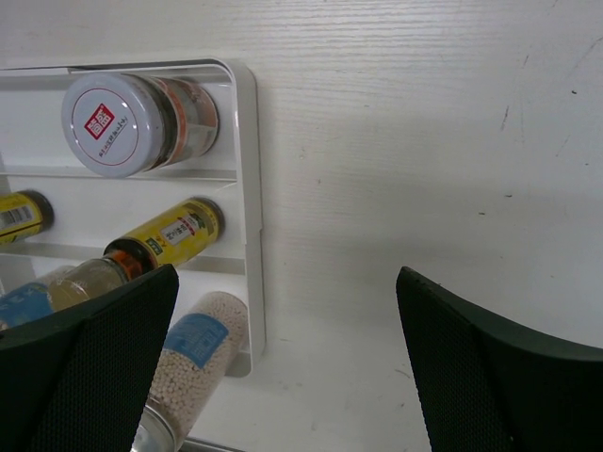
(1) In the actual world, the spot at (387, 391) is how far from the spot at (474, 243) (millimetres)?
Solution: 163 mm
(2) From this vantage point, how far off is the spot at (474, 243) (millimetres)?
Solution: 286 mm
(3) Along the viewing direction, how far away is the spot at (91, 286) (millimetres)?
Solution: 190 mm
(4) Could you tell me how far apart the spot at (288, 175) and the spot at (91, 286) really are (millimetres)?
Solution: 168 mm
